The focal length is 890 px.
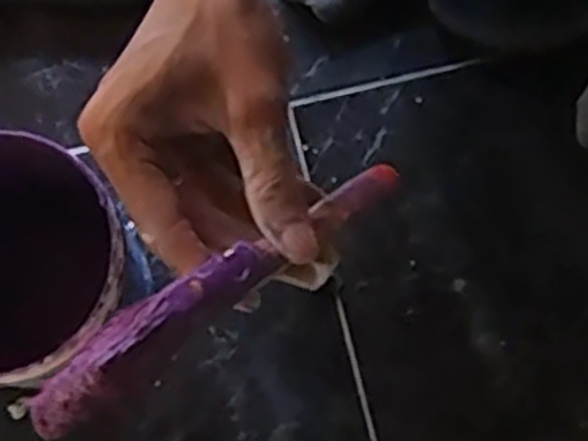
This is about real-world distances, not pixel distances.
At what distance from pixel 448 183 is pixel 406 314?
82 mm

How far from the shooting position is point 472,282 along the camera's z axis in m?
0.519

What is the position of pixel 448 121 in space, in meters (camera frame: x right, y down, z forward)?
(0.093, -0.060, 0.539)

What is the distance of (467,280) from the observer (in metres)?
0.519

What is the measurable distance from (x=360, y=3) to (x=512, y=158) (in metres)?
0.132

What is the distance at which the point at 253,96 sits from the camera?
1.045 ft

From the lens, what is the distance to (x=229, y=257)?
278 millimetres

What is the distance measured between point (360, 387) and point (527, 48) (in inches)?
8.98

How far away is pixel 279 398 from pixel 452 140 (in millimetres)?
184

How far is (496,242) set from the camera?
1.717ft

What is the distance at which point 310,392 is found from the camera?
0.503 meters

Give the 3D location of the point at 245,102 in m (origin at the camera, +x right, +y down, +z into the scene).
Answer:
(-0.018, -0.043, 0.319)

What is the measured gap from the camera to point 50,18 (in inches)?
21.13

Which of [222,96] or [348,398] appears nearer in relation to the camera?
[222,96]

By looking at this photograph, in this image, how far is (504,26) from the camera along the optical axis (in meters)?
0.545

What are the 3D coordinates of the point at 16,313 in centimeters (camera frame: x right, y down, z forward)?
(-14.5, 4.9, 46.2)

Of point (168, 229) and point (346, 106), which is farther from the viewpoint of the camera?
point (346, 106)

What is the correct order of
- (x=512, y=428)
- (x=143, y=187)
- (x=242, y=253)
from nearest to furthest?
1. (x=242, y=253)
2. (x=143, y=187)
3. (x=512, y=428)

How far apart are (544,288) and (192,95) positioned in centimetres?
27.8

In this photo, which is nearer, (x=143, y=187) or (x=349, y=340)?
(x=143, y=187)

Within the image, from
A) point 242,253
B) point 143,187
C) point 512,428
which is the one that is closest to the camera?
point 242,253

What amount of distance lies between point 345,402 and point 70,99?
24.1cm

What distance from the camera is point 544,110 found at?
53.6 cm
